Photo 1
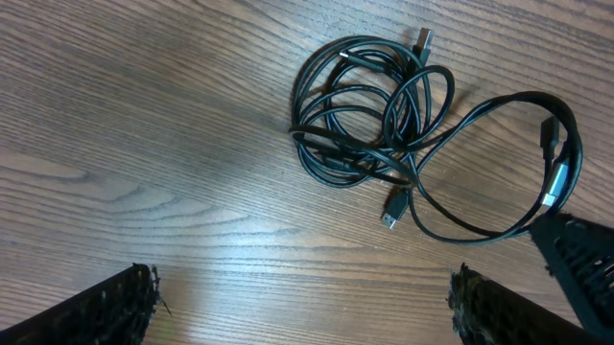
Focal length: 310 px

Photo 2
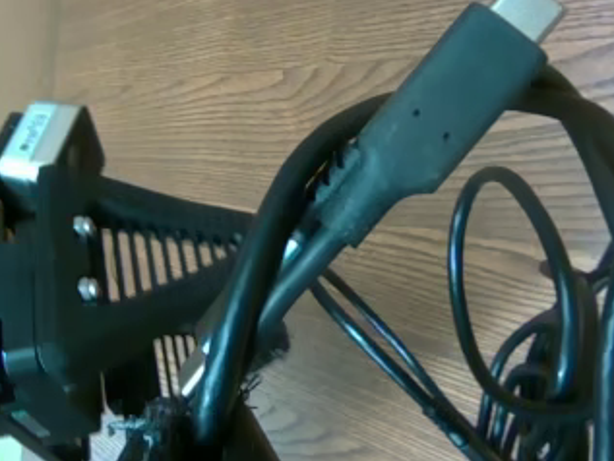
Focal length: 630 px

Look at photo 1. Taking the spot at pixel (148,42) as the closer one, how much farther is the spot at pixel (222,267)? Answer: Measured from the camera, the spot at pixel (222,267) sits behind the spot at pixel (148,42) by 3.1 in.
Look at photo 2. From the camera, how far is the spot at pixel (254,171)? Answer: The camera sees the spot at pixel (254,171) at a depth of 22.3 in.
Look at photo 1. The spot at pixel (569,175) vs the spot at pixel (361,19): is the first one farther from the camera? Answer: no
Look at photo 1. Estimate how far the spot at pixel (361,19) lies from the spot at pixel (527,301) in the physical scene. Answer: The real-world distance between the spot at pixel (527,301) and the spot at pixel (361,19) is approximately 8.7 in.
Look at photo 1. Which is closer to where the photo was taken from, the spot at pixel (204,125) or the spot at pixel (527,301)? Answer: In the comparison between the spot at pixel (204,125) and the spot at pixel (527,301), the closer to the camera is the spot at pixel (527,301).
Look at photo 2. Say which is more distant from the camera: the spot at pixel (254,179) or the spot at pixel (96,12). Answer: Between the spot at pixel (254,179) and the spot at pixel (96,12), the object deeper in the scene is the spot at pixel (96,12).
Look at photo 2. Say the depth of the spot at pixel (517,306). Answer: Relative to the camera, the spot at pixel (517,306) sits at a depth of 15.9 in.
